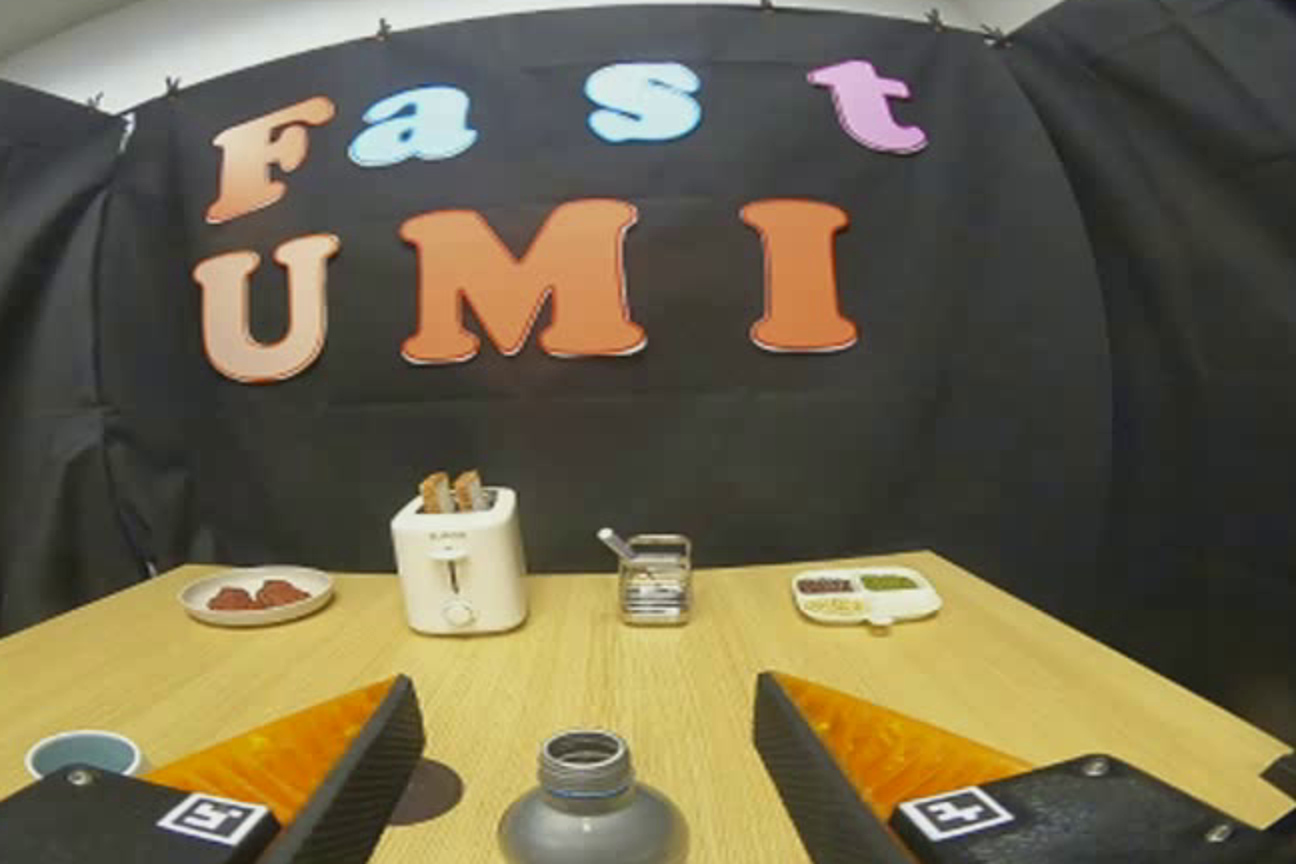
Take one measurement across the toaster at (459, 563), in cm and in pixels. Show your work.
Actual size ≈ 14.8 cm
Opposite edges: (399, 572), (522, 555)
Size in the image = √((522 - 399)² + (572 - 555)²) = 124 px
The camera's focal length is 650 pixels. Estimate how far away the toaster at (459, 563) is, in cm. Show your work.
Distance = focal length · actual size / size in the image = 650 · 14.8 / 124 = 77.6 cm
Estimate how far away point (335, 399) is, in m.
0.980
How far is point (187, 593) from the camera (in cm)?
83.6
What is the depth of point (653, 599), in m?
0.745
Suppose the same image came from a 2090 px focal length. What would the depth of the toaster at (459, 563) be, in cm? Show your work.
Distance = focal length · actual size / size in the image = 2090 · 14.8 / 124 = 249.5 cm
